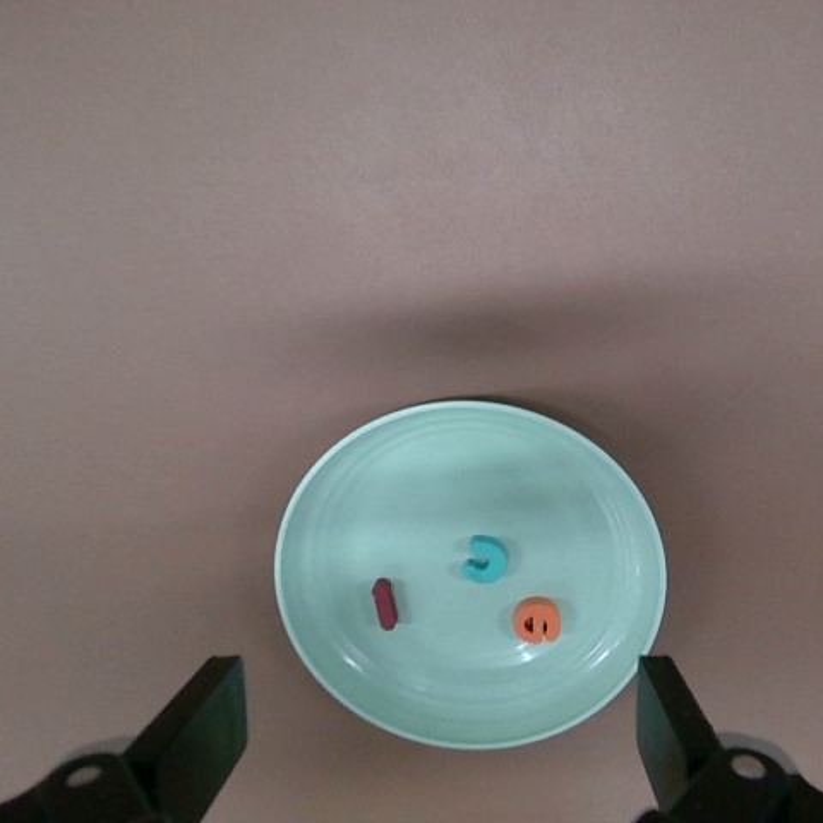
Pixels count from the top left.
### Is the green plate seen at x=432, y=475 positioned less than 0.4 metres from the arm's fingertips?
Yes

